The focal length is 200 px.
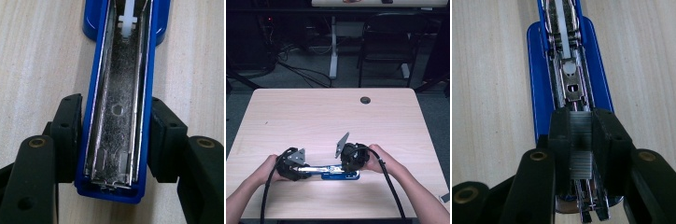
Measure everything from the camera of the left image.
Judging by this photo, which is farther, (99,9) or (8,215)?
(99,9)

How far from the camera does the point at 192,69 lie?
0.405 feet

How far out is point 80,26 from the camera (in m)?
0.13

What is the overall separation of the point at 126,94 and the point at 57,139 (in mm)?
35

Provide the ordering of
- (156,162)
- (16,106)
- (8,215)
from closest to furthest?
(8,215) < (156,162) < (16,106)

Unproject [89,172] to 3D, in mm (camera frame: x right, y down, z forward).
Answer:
(-9, 23, 78)

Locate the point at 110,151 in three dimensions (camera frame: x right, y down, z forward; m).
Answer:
(-0.001, 0.016, 0.081)

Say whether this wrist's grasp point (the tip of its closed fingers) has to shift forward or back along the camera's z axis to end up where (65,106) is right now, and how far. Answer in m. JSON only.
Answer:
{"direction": "back", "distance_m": 0.030}

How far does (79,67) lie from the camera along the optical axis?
0.391 ft

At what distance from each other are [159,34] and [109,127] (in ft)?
0.21

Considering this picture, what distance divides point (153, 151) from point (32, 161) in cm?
4.5

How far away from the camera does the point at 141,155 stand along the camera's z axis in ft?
0.26

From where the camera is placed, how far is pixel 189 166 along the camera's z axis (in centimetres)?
6.8

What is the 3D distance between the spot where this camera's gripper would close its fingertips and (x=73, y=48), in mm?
53

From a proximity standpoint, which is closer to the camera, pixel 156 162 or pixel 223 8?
pixel 156 162

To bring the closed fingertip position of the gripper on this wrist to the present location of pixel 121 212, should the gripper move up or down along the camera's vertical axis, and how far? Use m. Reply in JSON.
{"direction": "down", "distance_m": 0.043}

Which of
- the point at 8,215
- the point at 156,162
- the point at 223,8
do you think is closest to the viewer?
the point at 8,215

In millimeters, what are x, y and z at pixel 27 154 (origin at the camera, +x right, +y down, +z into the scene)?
(-27, 13, 62)

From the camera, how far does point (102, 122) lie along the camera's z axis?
0.276ft

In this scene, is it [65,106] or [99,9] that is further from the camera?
[99,9]

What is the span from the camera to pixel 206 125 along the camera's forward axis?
0.12 meters

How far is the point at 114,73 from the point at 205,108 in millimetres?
61

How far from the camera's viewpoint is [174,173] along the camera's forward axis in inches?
3.07

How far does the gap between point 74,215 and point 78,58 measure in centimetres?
8.7

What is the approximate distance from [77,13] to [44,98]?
0.195ft

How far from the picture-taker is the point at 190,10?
13.3 cm

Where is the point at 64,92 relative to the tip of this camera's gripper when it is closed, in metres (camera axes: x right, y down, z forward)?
(-0.028, -0.019, 0.001)
